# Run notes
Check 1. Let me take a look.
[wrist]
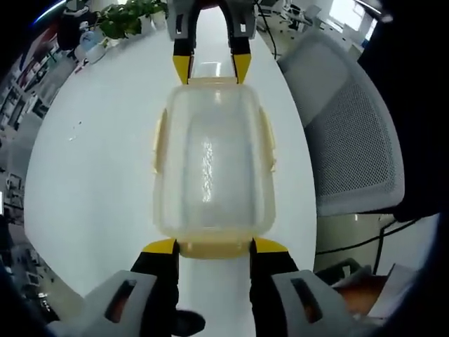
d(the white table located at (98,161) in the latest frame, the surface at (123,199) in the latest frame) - 12 cm.
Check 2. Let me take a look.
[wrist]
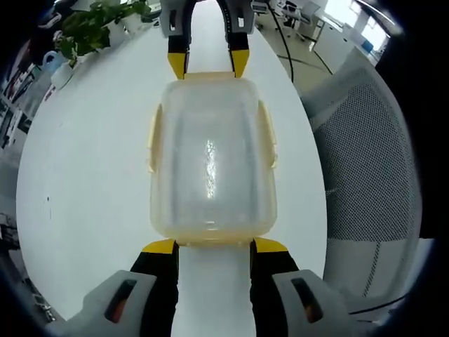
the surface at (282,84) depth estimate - 25 cm.
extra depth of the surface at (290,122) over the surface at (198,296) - 8 cm.
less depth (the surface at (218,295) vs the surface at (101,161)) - The surface at (218,295).
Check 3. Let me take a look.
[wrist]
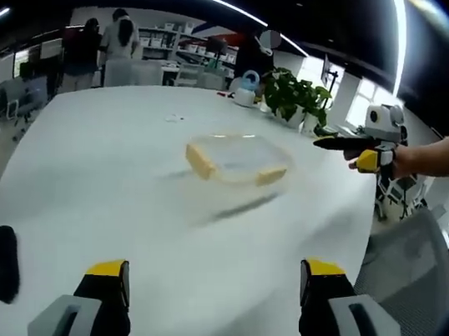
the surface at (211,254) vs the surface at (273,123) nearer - The surface at (211,254).
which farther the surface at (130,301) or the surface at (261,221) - The surface at (261,221).
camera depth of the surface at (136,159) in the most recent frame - 30 cm.
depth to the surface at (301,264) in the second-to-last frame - 17 cm.
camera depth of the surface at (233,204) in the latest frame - 27 cm.
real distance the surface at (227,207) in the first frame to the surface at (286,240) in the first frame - 12 cm.
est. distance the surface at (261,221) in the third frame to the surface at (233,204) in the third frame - 5 cm.
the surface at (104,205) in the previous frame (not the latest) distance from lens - 18 cm.
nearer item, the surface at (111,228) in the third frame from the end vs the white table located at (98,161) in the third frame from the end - The surface at (111,228) in the third frame from the end.
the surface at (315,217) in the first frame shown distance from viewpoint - 22 cm.
